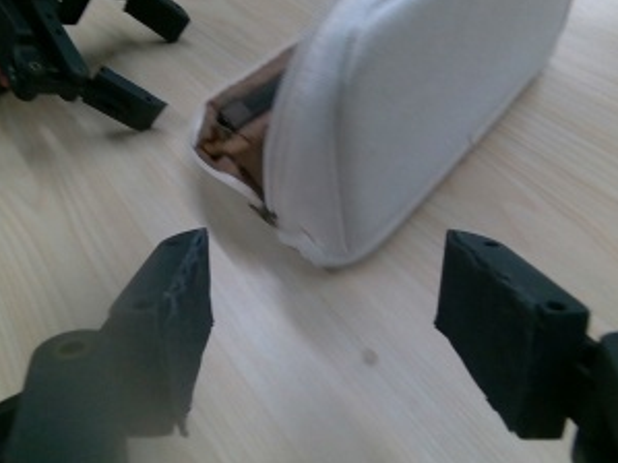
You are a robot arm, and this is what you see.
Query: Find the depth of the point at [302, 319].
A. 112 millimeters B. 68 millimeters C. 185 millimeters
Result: C
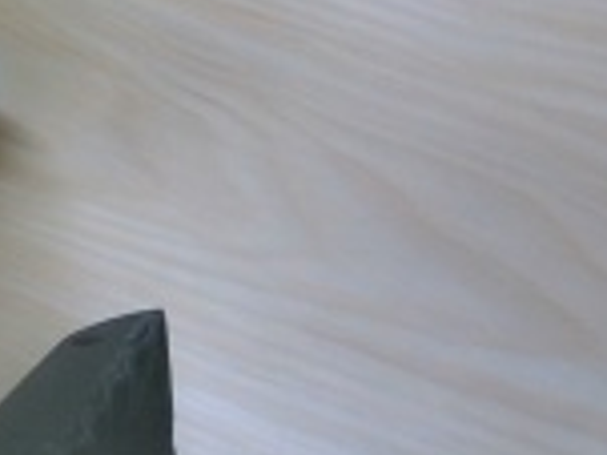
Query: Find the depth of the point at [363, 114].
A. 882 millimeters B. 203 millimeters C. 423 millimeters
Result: B
